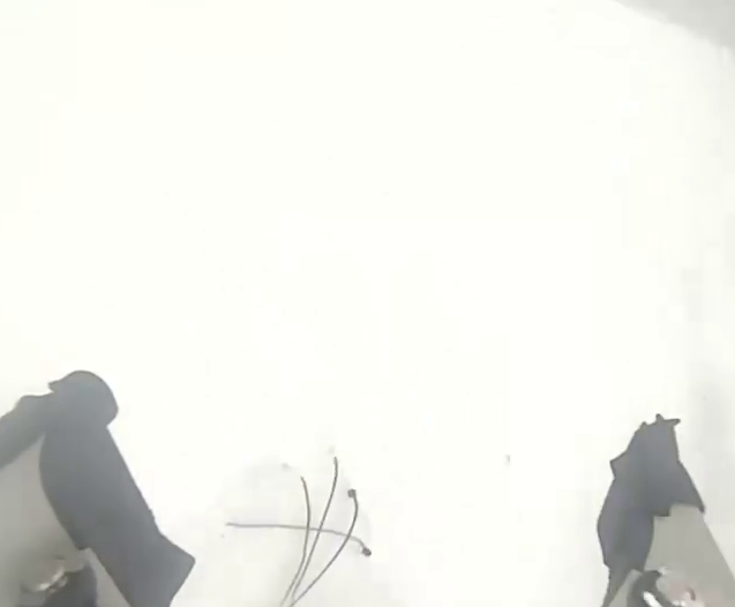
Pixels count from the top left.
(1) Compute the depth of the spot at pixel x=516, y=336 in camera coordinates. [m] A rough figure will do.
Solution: Its depth is about 0.39 metres.
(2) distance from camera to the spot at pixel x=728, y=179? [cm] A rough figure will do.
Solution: It's 62 centimetres away.
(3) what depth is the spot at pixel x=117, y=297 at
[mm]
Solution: It's about 250 millimetres away.
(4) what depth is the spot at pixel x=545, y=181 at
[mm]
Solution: Roughly 445 millimetres.
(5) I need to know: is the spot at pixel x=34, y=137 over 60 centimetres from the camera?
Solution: No
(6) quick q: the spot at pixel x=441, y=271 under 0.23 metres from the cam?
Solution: No
